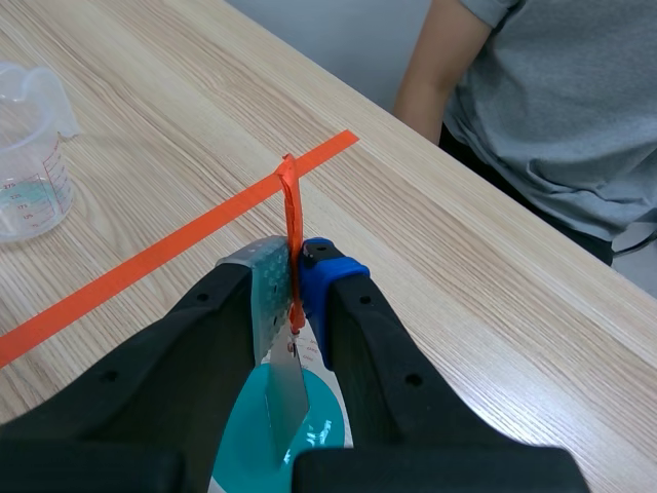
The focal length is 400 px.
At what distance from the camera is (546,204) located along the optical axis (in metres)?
0.627

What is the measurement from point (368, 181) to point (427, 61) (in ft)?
0.942

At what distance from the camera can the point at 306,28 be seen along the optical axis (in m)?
0.835

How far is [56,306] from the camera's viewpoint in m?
0.276

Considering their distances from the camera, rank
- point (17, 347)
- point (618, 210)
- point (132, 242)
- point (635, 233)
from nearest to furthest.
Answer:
point (17, 347) < point (132, 242) < point (618, 210) < point (635, 233)

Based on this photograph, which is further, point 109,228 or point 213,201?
point 213,201

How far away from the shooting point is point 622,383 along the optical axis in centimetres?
31.4

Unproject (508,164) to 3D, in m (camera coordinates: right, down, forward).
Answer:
(0.266, -0.122, 0.611)

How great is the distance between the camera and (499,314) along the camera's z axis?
1.091 ft

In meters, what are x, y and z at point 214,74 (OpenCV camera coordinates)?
(-0.136, -0.193, 0.452)

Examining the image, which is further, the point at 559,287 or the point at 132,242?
the point at 559,287

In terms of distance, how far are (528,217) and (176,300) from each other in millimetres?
338

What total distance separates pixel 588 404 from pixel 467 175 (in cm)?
23.7

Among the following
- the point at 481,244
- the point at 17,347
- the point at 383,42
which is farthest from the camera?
the point at 383,42

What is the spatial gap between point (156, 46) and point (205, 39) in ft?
0.193

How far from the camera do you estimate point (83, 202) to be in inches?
12.93

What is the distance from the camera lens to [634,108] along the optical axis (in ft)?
1.740

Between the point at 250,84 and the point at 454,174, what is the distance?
0.807ft

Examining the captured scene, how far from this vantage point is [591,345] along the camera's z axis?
1.082ft

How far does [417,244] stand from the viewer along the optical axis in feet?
1.180

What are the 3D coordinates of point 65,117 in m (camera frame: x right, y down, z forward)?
(-0.232, -0.110, 0.342)

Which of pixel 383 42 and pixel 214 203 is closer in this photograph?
pixel 214 203

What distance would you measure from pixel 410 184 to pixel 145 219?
24.6 cm
